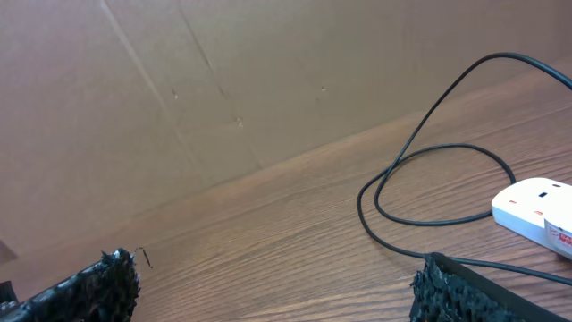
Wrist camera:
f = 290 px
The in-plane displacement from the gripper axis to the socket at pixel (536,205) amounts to 231 mm right and 76 mm down.
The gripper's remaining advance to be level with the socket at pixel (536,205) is 152 mm.
